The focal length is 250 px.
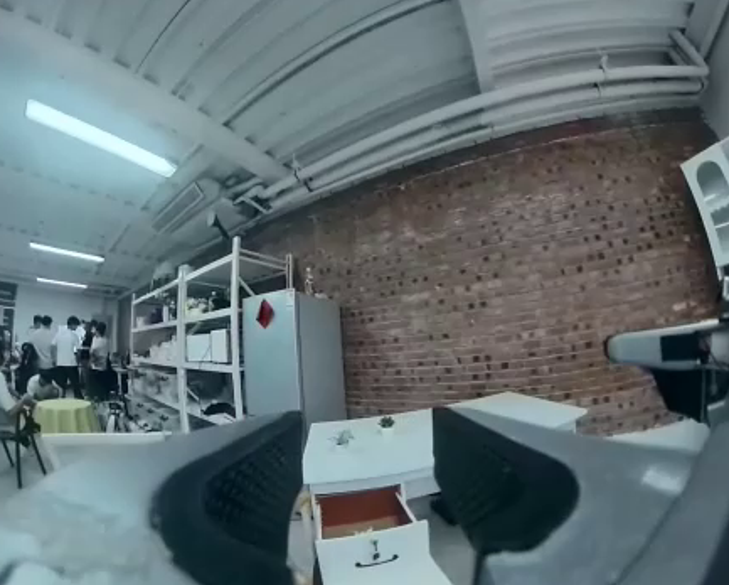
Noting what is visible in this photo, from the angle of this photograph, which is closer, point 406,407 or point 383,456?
point 383,456

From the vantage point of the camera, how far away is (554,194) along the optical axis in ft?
4.415

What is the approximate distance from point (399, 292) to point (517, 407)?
1.028 metres

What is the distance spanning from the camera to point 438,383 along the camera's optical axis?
1601mm

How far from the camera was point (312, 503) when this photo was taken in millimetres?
700

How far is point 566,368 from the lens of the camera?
125.0 cm

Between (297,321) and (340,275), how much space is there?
2.174ft

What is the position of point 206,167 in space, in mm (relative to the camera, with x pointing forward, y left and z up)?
(2012, 1507, 1180)

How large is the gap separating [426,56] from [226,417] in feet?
9.400

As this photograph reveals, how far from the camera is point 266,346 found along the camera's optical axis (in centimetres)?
153.7

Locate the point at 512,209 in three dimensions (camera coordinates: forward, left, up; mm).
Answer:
(1472, -966, 528)

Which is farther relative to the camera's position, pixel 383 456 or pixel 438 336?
pixel 438 336

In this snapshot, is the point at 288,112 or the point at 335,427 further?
the point at 288,112

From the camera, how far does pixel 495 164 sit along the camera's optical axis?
1.535 m

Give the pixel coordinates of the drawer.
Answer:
(369, 560)

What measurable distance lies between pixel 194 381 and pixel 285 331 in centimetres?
156.2

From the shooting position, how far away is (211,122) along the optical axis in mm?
1467

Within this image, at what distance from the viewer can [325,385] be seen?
163.8cm
